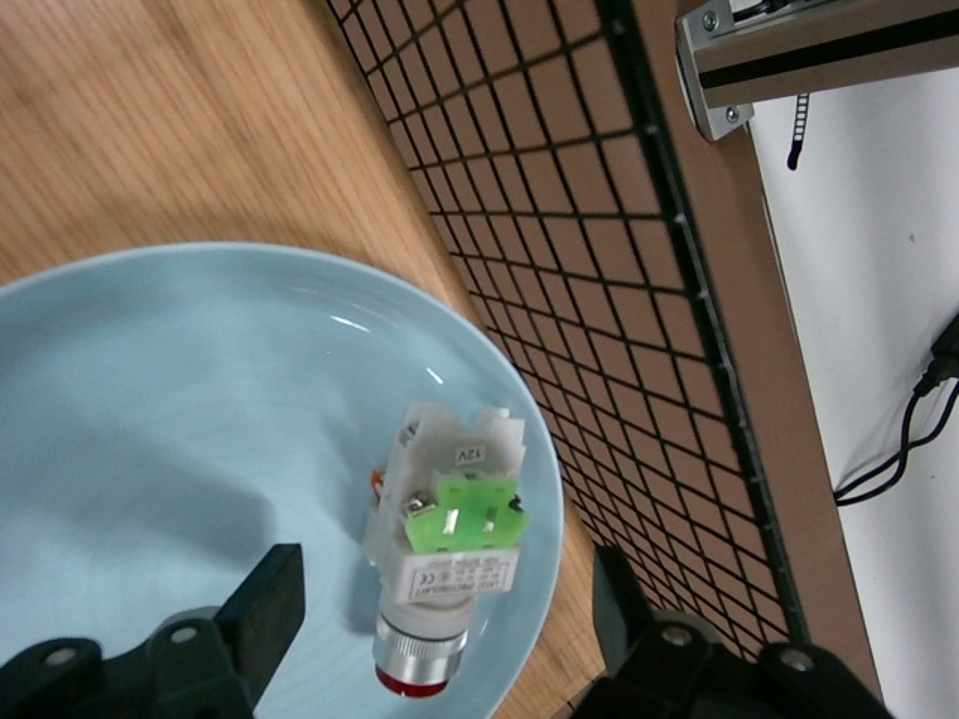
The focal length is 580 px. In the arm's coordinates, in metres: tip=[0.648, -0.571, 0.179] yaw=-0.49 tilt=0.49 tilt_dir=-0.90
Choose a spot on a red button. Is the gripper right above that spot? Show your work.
Red button: pixel (444, 559)
Spot straight below the gripper: (447, 585)
Gap right in the image ≈ -0.003 m
Gap up in the image ≈ 0.013 m
Image right, in the arm's axes = (cos(yaw), sin(yaw)) = (cos(-0.49), sin(-0.49)) = (0.882, -0.471)
Image up, in the arm's axes = (-sin(yaw), cos(yaw)) = (0.471, 0.882)
Move = gap right × image right + gap up × image up = -0.003 × (0.882, -0.471) + 0.013 × (0.471, 0.882) = (0.003, 0.013) m
New position = tip + move = (0.648, -0.571) + (0.003, 0.013) = (0.651, -0.558) m
Distance to move = √(0.003² + 0.013²) = 0.013 m
Lined up (within 0.02 m)? 0.013 < 0.02, so yes
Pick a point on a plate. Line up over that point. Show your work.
Plate: pixel (165, 420)
Spot straight below the gripper: (447, 585)
Gap right in the image ≈ -0.064 m
Gap up in the image ≈ 0.053 m
Image right, in the arm's axes = (cos(yaw), sin(yaw)) = (cos(-0.49), sin(-0.49)) = (0.882, -0.471)
Image up, in the arm's axes = (-sin(yaw), cos(yaw)) = (0.471, 0.882)
Move = gap right × image right + gap up × image up = -0.064 × (0.882, -0.471) + 0.053 × (0.471, 0.882) = (-0.031, 0.077) m
New position = tip + move = (0.648, -0.571) + (-0.031, 0.077) = (0.617, -0.494) m
Distance to move = √((-0.031)² + 0.077²) = 0.083 m
Lined up before moving (within 0.02 m)? 0.083 ≥ 0.02, so no
